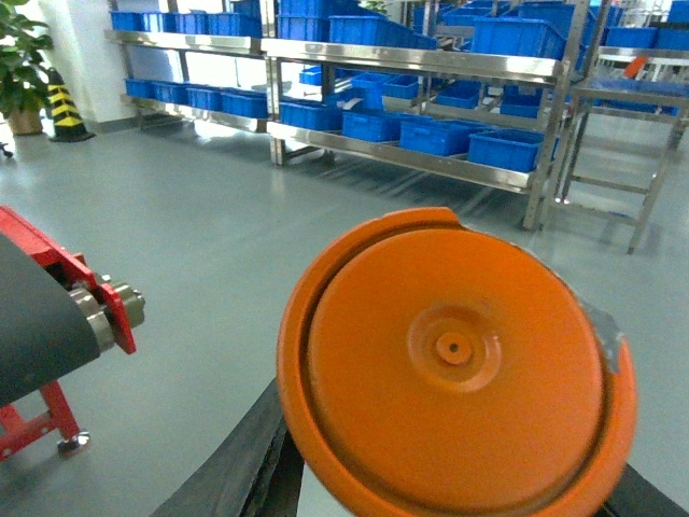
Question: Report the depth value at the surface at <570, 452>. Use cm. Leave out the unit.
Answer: 6.3

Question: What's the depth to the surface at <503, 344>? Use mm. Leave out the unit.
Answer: 66

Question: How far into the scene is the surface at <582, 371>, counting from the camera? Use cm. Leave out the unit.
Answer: 6.5

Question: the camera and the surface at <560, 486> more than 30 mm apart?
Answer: Yes.

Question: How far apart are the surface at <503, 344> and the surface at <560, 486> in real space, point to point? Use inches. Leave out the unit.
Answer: 0.8

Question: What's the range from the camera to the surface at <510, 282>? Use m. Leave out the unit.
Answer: 0.066

